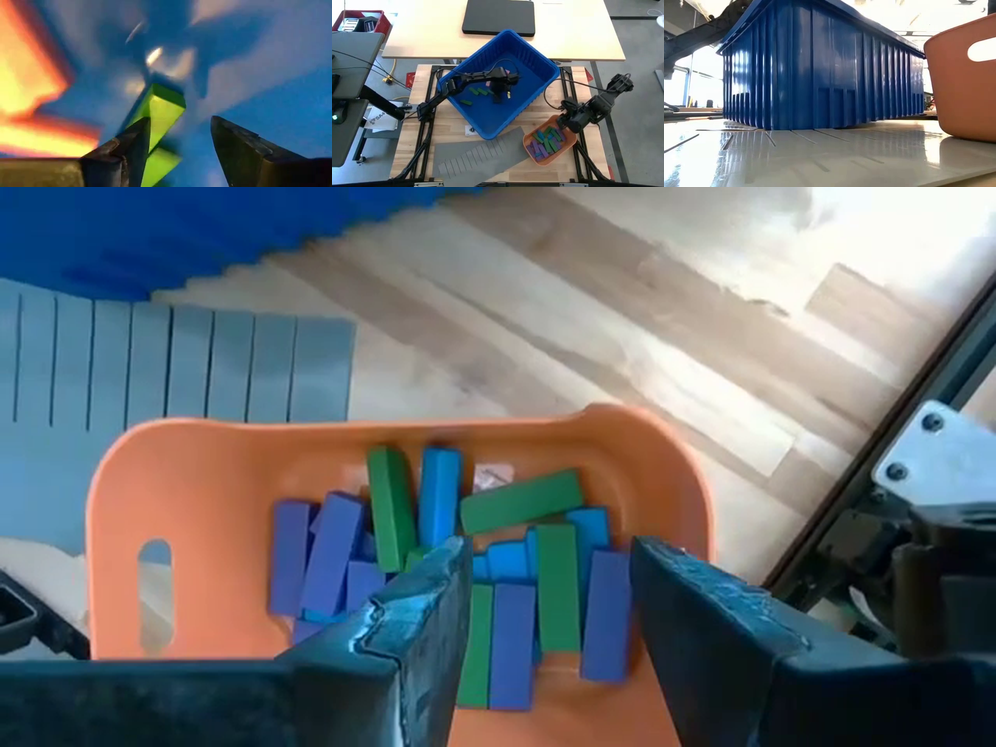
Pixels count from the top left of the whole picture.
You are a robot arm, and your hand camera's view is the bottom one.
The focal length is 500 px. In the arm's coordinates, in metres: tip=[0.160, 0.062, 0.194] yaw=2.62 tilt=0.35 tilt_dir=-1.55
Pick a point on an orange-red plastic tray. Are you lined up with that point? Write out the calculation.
Orange-red plastic tray: pixel (118, 498)
Where the gripper would land: (586, 480)
Gap right in the image: about -0.225 m
Gap up in the image: about -0.006 m
Image right, in the arm's axes = (cos(yaw), sin(yaw)) = (cos(2.62), sin(2.62)) = (-0.867, 0.498)
Image up, in the arm's axes = (-sin(yaw), cos(yaw)) = (-0.498, -0.867)
Move = gap right * image right + gap up * image up = -0.225 * (-0.867, 0.498) + (-0.006) * (-0.498, -0.867) = (0.198, -0.107) m
Target = tip + move = (0.160, 0.062) + (0.198, -0.107) = (0.358, -0.045) m
Distance to move = sqrt(0.198^2 + (-0.107)^2) = 0.225 m
Lined up (within 0.02 m)? 0.225 >= 0.02, so no
